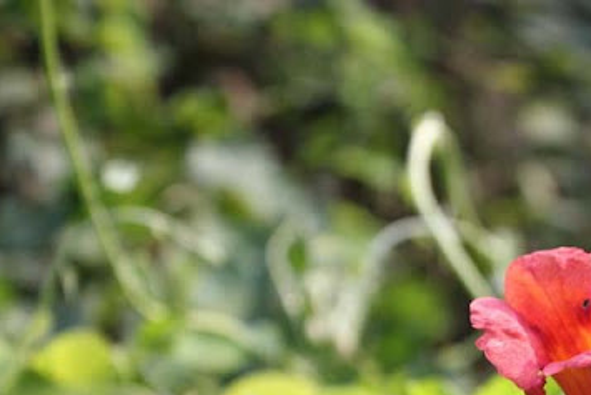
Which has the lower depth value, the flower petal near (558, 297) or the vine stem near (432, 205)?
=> The flower petal
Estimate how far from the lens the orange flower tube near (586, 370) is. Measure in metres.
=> Around 0.308 metres
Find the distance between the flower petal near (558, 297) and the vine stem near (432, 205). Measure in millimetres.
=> Around 176 millimetres
